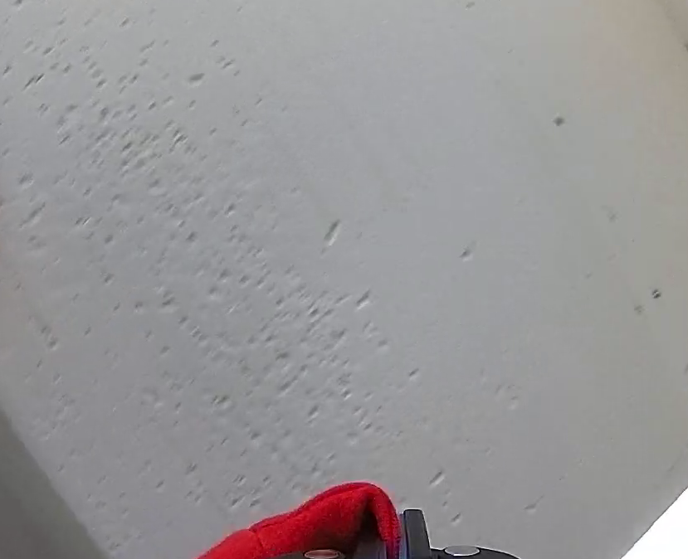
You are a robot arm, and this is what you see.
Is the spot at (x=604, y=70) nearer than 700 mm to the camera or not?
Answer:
No.
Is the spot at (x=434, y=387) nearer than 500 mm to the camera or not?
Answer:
No.
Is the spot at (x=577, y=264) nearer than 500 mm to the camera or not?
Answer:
No.
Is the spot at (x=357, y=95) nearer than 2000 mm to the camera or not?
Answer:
Yes.
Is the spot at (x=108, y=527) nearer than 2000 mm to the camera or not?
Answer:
Yes.
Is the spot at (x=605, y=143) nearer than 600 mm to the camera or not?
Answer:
No.
